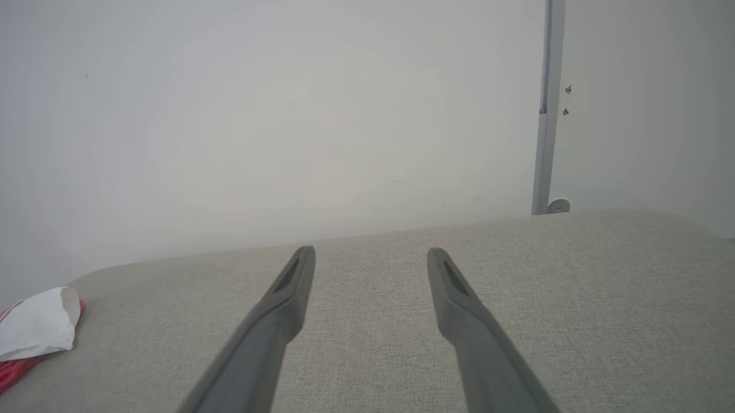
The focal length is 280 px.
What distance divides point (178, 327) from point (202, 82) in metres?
0.39

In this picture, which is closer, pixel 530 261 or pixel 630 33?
pixel 530 261

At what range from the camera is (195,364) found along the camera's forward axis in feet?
0.91

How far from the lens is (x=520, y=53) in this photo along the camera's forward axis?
43.6 centimetres

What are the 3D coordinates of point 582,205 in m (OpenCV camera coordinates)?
(0.433, -0.001, 0.558)

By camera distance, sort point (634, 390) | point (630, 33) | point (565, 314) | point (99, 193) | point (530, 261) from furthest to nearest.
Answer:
point (99, 193) > point (630, 33) > point (530, 261) > point (565, 314) > point (634, 390)

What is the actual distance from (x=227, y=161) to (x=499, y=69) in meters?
0.51

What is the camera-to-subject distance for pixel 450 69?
450mm

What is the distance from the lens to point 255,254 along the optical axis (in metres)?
0.45

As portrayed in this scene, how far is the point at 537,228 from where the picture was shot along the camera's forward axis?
0.35 m

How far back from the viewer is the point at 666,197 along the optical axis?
537mm

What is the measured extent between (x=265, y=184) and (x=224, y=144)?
0.10 meters

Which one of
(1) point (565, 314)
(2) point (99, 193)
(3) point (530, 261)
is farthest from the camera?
(2) point (99, 193)

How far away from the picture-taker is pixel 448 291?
86mm

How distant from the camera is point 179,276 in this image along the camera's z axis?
442 mm

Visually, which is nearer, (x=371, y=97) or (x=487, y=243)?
(x=487, y=243)

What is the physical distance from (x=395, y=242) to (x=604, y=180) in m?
0.46

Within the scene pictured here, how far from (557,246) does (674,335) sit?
0.13 meters

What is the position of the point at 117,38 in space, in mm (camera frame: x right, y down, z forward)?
(-418, -282, 455)

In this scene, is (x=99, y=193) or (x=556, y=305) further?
(x=99, y=193)

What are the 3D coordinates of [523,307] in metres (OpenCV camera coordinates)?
(0.143, 0.093, 0.254)

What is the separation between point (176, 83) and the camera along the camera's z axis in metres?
0.48

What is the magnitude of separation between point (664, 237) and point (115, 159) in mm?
887
